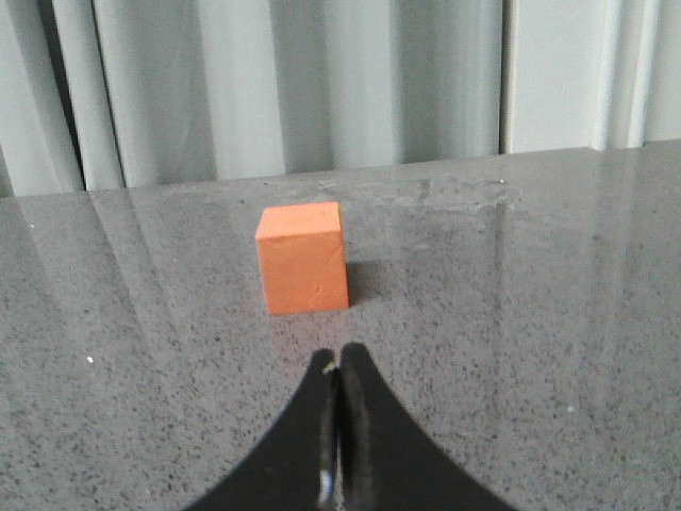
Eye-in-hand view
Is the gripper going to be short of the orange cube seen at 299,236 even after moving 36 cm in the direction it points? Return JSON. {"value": false}
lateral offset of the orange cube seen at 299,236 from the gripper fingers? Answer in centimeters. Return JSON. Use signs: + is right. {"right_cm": -3.1}
